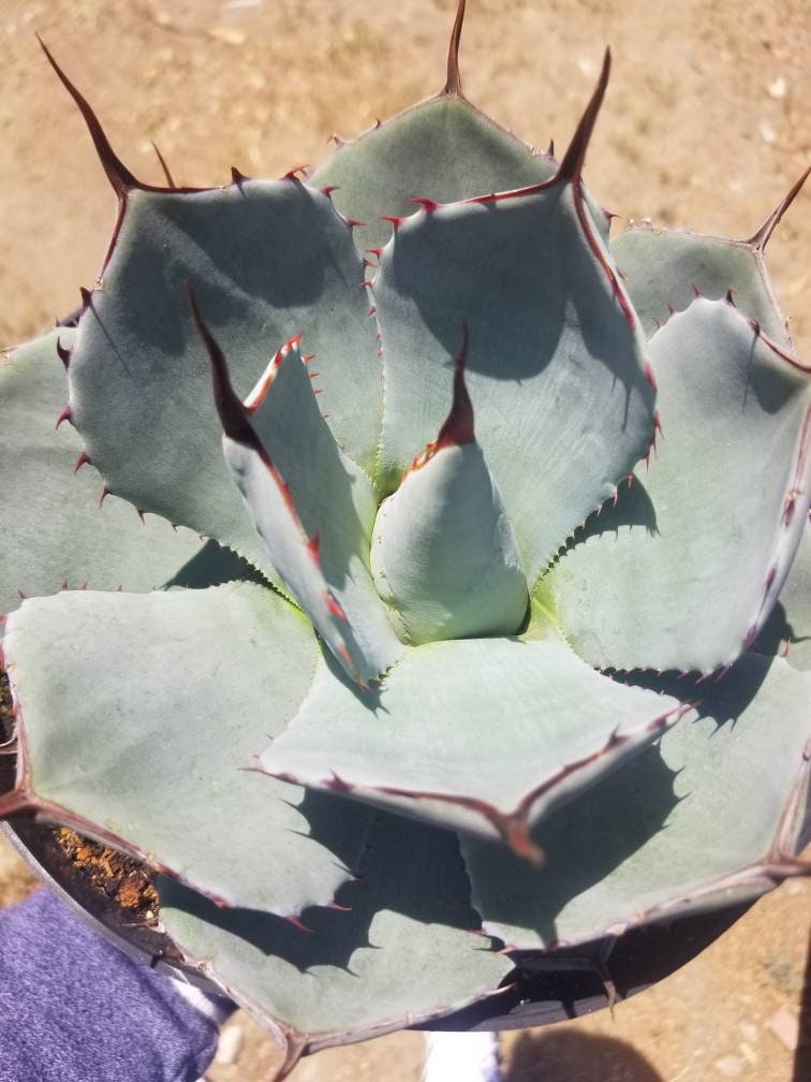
Camera distance of the dried leaf tip seen at (96,134)? Answer in a sentence.
Answer:
The distance between the lens and the dried leaf tip seen at (96,134) is 39.2 centimeters.
Camera distance of the broad fleshy leaf seen at (470,734)? Answer in a sentence.
Answer:
The distance between the lens and the broad fleshy leaf seen at (470,734) is 39.3 centimeters.
Camera distance of the central leaf rosette? Answer in a sentence.
Answer:
The distance between the lens and the central leaf rosette is 40.4 centimeters.
